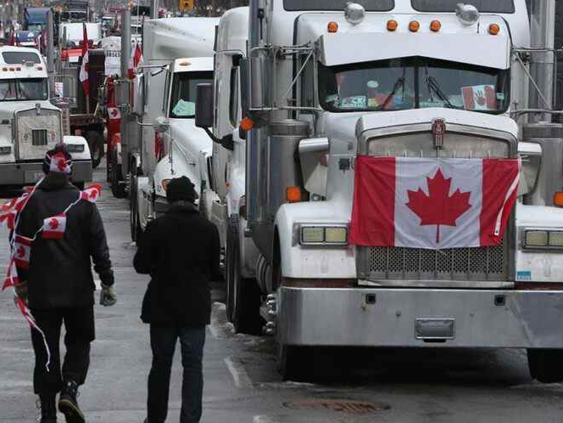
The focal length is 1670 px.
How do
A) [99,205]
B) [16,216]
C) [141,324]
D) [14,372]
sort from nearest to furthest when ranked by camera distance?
[16,216], [14,372], [141,324], [99,205]

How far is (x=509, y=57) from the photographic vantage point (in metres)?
13.2

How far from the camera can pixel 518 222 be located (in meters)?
11.8

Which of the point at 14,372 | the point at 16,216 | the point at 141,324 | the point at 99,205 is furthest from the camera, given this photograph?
the point at 99,205

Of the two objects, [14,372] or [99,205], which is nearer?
[14,372]

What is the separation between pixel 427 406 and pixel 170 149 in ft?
35.1

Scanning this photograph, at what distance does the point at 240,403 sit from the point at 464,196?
2138mm

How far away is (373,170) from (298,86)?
1.68 meters

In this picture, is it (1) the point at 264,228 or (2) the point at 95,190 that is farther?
(1) the point at 264,228

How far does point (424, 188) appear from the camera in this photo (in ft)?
38.2

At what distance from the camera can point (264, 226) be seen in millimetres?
12914

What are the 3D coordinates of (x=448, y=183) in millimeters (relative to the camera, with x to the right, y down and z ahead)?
(1162, -198, 11646)

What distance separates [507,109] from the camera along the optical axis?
13.2 meters

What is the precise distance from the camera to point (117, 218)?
2885cm

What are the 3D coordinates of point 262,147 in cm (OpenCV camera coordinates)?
(-15, -50, 1291)

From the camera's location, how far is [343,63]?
12874mm

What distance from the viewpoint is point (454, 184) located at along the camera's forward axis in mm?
11670

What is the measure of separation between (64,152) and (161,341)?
142 centimetres

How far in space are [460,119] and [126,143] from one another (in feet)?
60.3

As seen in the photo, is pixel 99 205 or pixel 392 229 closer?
pixel 392 229

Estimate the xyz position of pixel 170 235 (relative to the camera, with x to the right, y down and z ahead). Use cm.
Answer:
(-65, 14, 984)

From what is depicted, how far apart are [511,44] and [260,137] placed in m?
2.19

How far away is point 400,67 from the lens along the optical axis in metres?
13.0
